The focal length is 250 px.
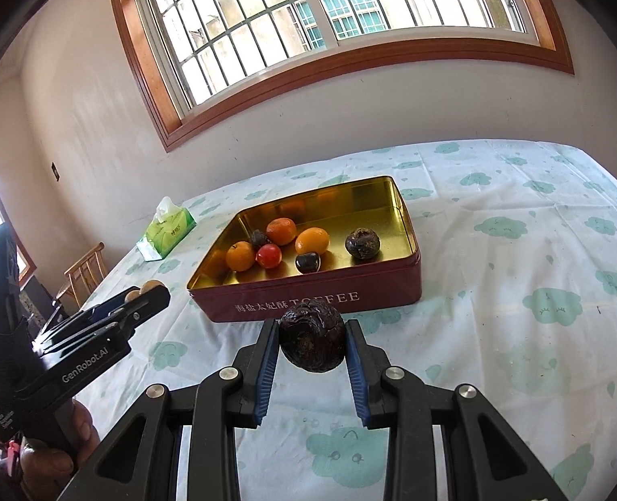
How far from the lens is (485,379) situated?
12.0 centimetres

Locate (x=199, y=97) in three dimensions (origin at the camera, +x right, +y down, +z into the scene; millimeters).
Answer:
(-505, -721, 918)

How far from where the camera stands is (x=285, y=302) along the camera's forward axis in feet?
0.721

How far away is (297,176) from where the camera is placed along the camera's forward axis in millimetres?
590

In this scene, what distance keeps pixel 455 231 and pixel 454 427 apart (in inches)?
9.74

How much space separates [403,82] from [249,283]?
655mm

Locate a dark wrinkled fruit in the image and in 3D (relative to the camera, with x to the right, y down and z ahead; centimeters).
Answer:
[312, 338], at (0.2, 3.8, 10.4)

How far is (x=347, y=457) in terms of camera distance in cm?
11.6

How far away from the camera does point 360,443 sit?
0.121 meters

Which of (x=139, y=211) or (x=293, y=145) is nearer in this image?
(x=293, y=145)

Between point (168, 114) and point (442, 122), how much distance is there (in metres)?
1.033

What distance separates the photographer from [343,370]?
0.172 meters

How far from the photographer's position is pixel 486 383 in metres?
0.117

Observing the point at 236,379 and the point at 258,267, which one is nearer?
the point at 236,379

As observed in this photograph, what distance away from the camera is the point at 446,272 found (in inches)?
8.28

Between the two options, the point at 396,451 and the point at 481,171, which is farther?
the point at 481,171

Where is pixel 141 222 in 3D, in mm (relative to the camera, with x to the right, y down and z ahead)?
(-1033, -190, 1284)

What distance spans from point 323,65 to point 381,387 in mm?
745
